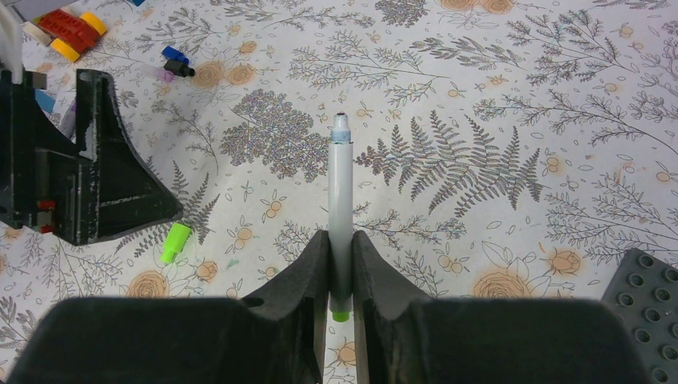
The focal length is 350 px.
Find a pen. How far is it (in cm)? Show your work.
Position in the image: (340, 184)
Edges: (340, 113), (340, 321)
Size in pixels = 321 − 113 = 208 px
Real size ≈ 7.9 cm
Distance = focal length × real size ÷ size in pixels = 350 × 7.9 ÷ 208 = 13.3 cm
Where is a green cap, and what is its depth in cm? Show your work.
Position in the image: (174, 242)
Edges: (164, 263), (184, 224)
Size in pixels = √((184 − 164)² + (263 − 224)²) = 44 px
Real size ≈ 3.6 cm
Distance = focal length × real size ÷ size in pixels = 350 × 3.6 ÷ 44 = 28.6 cm
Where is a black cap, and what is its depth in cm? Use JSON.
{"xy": [182, 70], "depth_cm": 38.2}
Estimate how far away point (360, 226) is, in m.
0.290
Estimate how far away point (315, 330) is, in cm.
8.4
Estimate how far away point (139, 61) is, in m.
0.411
